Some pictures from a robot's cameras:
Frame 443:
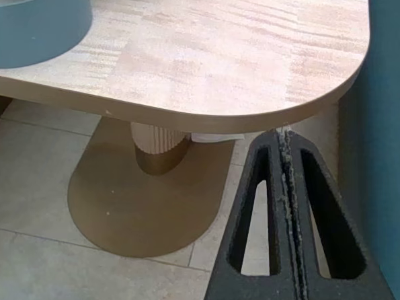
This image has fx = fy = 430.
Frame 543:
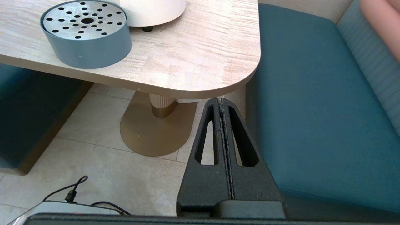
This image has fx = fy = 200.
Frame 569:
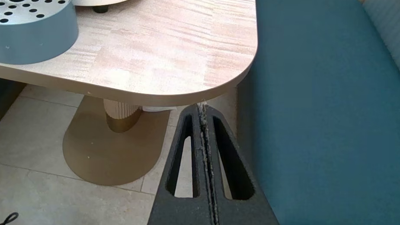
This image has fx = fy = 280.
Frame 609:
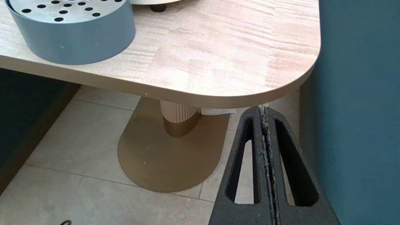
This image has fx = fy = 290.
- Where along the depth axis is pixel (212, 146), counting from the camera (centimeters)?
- 113.3 cm
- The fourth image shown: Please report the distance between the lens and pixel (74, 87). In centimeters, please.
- 126.4 cm
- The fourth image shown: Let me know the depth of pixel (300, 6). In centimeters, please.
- 40.8 cm
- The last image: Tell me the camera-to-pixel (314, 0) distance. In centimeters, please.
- 41.6 cm
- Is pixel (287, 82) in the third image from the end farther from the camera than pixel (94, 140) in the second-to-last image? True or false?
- false
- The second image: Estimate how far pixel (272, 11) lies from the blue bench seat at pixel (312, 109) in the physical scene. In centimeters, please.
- 73.8 cm
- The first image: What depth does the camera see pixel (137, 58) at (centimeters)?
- 33.1 cm
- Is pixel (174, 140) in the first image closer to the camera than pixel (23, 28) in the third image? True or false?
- false
